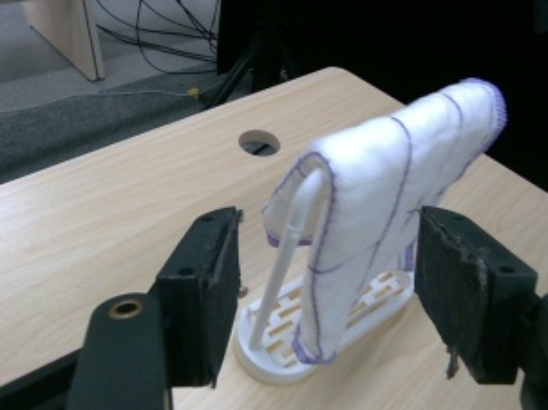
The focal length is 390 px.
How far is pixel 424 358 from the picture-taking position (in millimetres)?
308

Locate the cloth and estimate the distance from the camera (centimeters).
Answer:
(384,199), 16.9 centimeters

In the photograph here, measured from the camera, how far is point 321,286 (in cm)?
18.7

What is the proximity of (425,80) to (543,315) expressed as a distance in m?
1.168

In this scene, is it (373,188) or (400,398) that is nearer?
(373,188)

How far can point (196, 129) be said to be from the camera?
0.465 m

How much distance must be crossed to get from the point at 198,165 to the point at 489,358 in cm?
37.9

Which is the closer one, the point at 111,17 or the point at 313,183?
the point at 313,183

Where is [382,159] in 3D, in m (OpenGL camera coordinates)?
(0.043, 0.018, -0.152)

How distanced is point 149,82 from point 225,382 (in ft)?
5.155

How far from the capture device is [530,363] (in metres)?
0.065

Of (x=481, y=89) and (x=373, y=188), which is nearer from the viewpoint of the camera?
(x=373, y=188)

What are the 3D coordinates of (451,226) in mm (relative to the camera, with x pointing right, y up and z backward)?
(41, -5, -88)

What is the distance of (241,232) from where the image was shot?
1.208ft

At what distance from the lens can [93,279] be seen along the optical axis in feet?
1.034

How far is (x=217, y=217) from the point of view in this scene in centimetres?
9.6

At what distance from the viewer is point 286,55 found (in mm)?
1449

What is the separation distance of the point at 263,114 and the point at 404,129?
0.359m
